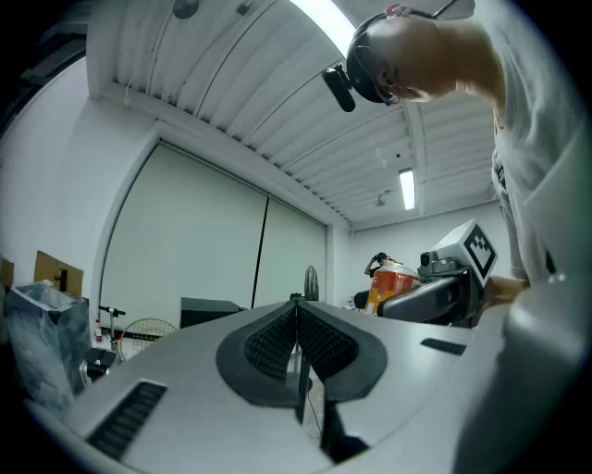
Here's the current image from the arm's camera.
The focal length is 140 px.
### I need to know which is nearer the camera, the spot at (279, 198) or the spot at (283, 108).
spot at (283, 108)

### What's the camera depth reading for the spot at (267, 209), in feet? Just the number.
7.1

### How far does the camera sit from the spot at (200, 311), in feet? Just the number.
1.9

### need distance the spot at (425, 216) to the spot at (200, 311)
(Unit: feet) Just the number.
13.7

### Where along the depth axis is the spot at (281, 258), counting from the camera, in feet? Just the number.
7.2

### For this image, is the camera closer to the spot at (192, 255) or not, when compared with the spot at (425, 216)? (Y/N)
Y

